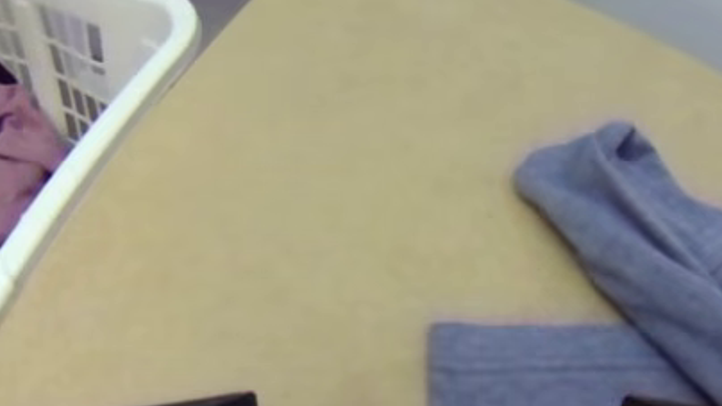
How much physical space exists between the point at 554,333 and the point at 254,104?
20.5 cm

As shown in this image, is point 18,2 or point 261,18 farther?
point 18,2

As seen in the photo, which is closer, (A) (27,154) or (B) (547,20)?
(B) (547,20)

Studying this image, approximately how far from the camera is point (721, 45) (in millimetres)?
470

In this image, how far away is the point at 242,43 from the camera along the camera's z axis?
373 millimetres

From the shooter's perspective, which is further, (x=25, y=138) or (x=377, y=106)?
(x=25, y=138)

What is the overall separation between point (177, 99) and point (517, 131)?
198mm

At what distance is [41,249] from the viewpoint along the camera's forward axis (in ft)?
0.964

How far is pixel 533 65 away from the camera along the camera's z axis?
1.265 ft

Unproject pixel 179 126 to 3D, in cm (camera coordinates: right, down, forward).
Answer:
(-10.2, -4.4, 33.4)

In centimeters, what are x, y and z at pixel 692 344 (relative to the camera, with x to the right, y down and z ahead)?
(16.1, 6.8, 26.4)

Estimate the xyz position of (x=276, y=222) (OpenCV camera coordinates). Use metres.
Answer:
(-0.042, 0.009, 0.304)

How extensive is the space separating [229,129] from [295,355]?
0.134 m

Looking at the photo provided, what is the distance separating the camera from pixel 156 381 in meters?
0.255

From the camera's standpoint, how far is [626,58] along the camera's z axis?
403 mm

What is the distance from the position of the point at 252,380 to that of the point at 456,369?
0.091m

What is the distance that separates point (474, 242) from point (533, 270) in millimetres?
33

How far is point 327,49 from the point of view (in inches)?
14.77

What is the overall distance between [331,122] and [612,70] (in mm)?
199

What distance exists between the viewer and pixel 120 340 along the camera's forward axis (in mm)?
264

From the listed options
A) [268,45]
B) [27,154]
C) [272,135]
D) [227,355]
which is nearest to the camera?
[227,355]

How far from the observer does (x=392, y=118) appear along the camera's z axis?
34.8 centimetres

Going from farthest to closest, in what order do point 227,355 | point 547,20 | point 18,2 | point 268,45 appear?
1. point 18,2
2. point 547,20
3. point 268,45
4. point 227,355
